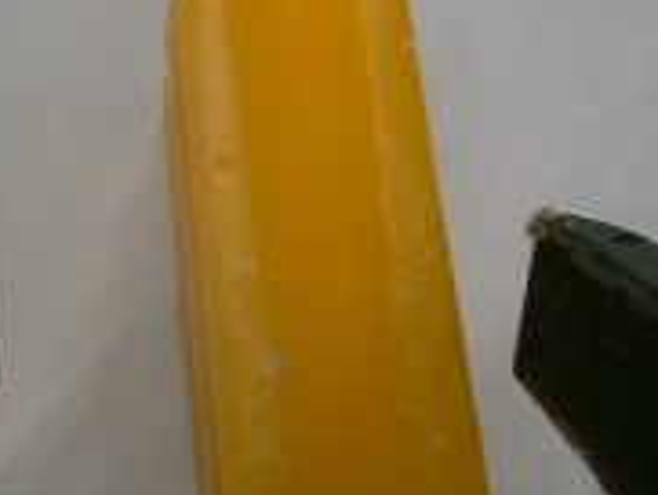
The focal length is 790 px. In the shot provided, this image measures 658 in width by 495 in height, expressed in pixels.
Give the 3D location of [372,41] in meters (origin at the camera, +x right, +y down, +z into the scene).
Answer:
(0.005, -0.025, 0.098)

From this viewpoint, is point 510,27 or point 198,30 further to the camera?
point 510,27

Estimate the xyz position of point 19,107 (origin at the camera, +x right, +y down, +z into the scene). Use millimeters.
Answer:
(-64, -29, 157)

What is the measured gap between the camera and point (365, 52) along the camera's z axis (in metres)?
0.097

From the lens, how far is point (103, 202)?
6.12 inches

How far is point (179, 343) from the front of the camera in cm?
15.1

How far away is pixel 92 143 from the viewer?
0.158 metres

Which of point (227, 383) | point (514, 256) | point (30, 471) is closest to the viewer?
point (227, 383)

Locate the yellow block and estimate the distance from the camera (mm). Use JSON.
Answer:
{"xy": [325, 318], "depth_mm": 87}

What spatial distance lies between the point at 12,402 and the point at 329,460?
3.30 inches

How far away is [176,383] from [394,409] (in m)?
0.073

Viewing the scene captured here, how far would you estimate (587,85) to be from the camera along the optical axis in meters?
0.187

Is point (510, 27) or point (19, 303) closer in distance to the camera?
point (19, 303)

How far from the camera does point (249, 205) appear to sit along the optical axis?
0.089m

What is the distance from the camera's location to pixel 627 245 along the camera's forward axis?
0.327ft

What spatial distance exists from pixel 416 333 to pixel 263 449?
2.1 cm

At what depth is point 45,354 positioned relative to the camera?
0.477 ft

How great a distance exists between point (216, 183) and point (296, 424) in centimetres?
2.8
